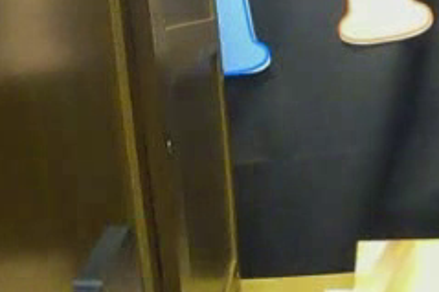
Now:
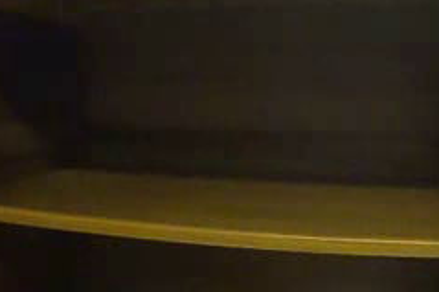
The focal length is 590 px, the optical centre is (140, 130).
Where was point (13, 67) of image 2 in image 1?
out of view
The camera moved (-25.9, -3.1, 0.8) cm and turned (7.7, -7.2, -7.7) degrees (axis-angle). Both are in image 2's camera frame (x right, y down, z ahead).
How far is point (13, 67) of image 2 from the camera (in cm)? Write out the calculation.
Same point in image 1: out of view, so can't triangulate
Estimated depth: about 68.9 cm
